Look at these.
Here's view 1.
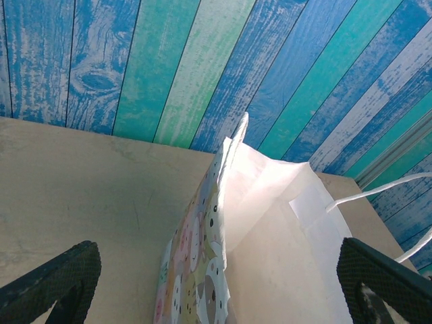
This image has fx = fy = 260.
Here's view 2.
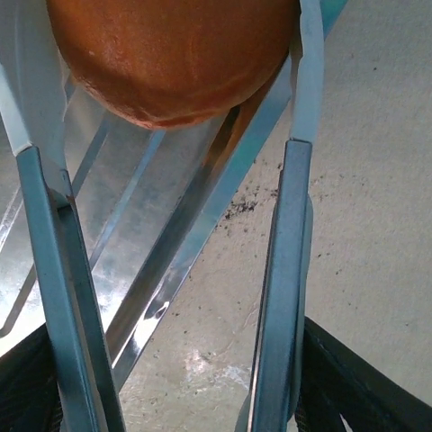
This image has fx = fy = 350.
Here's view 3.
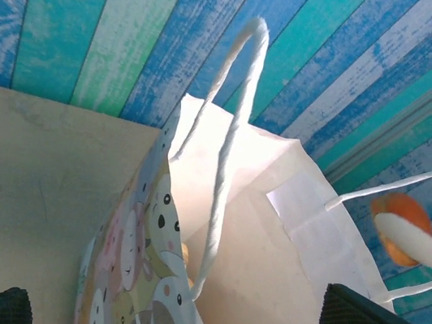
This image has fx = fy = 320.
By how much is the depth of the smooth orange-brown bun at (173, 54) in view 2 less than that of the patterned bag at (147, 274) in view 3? 5.5 cm
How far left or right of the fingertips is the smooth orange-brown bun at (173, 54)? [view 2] Left by 0.2 cm
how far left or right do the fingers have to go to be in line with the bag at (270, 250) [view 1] Right by 6.9 cm
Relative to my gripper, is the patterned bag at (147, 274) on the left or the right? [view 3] Left
